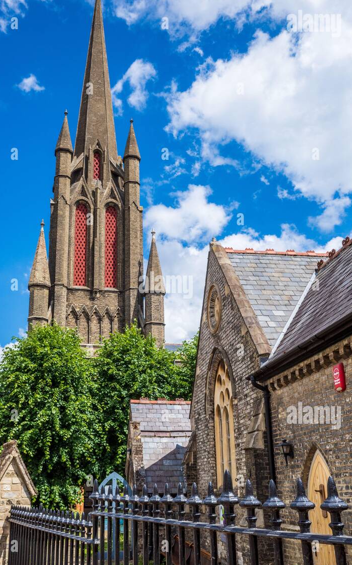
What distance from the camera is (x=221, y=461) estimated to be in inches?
539

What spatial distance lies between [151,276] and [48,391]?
2759 centimetres

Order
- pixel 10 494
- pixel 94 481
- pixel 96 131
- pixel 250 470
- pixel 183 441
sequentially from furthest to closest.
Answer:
pixel 96 131
pixel 94 481
pixel 183 441
pixel 250 470
pixel 10 494

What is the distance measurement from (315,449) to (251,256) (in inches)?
263

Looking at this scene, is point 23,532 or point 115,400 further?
point 115,400

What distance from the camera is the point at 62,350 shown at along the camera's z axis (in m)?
29.9

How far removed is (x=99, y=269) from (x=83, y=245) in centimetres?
346

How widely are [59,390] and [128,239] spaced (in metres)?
30.8

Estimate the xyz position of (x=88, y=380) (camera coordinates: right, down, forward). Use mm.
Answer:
(-5045, 5640, 30354)

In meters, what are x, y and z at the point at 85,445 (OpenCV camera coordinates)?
(-4.77, 8.56, 27.55)

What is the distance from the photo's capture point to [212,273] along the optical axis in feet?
48.4

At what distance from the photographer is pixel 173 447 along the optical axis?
20121 mm

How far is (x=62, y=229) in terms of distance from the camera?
2132 inches

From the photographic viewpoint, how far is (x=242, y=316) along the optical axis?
472 inches

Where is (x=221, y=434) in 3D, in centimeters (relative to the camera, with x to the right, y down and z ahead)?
(120, 399, 1384)

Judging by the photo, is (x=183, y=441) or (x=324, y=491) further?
(x=183, y=441)

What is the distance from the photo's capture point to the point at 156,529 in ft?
12.8

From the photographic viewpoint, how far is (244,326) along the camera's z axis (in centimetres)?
1183

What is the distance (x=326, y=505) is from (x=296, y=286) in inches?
451

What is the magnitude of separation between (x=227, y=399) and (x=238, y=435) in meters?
1.44

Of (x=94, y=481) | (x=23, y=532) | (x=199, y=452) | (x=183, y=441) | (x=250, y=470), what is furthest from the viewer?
(x=94, y=481)

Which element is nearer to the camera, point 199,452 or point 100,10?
point 199,452

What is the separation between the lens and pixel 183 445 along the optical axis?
793 inches
